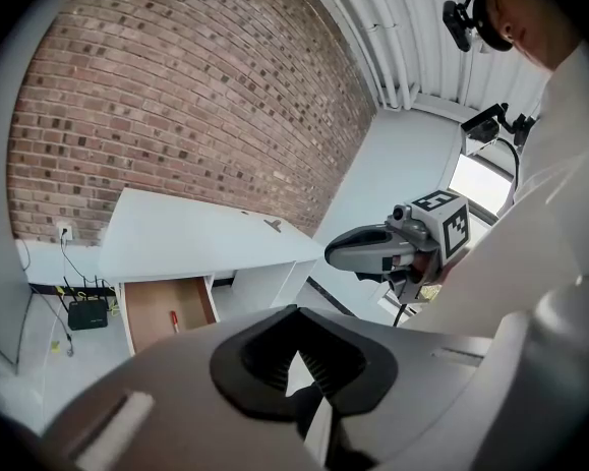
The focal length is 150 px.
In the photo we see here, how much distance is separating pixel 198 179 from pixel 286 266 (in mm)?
753

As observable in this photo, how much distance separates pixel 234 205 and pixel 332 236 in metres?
1.300

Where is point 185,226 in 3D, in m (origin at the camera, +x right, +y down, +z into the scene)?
(-0.442, -0.036, 0.550)

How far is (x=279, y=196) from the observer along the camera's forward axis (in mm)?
1312

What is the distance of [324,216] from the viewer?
6.641 ft

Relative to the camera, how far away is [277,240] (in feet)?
2.929

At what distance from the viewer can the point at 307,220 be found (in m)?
1.798

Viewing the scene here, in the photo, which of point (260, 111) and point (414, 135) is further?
point (414, 135)

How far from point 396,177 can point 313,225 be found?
3.788 ft

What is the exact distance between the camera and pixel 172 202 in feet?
2.134

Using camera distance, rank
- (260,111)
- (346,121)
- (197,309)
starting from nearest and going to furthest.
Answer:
1. (197,309)
2. (260,111)
3. (346,121)

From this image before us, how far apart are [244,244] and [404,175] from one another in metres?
1.818

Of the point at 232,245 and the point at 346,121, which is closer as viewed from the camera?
the point at 232,245

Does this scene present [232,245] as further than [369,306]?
No

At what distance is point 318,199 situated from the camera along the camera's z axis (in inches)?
68.59

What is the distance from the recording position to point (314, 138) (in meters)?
1.218

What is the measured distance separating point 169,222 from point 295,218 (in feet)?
4.046

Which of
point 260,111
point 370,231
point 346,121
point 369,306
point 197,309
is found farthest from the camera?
point 369,306

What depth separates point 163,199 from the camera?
0.625 meters

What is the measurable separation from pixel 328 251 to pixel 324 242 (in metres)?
1.862

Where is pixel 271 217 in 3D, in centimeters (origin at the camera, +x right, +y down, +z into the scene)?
(-19.9, -15.6, 128.9)

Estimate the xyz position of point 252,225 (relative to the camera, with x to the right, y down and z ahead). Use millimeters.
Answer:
(-257, -63, 926)

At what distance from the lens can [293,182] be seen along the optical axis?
1.340 metres
